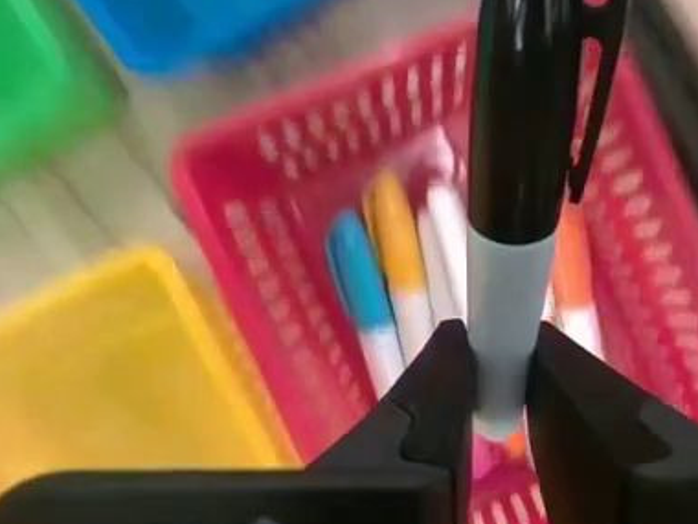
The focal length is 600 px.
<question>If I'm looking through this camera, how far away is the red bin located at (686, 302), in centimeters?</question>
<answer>The camera is 15.1 cm from the red bin located at (686, 302).</answer>
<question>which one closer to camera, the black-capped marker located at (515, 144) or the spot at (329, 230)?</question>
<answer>It's the black-capped marker located at (515, 144).</answer>
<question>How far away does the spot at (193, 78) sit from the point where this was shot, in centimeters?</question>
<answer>Roughly 20.3 cm from the viewpoint.</answer>
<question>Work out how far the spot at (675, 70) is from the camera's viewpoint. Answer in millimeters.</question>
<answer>It's roughly 172 mm from the lens.</answer>
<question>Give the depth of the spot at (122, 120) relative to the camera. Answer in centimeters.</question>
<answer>That's 20.6 cm.</answer>
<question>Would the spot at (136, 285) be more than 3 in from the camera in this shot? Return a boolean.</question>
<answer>true</answer>
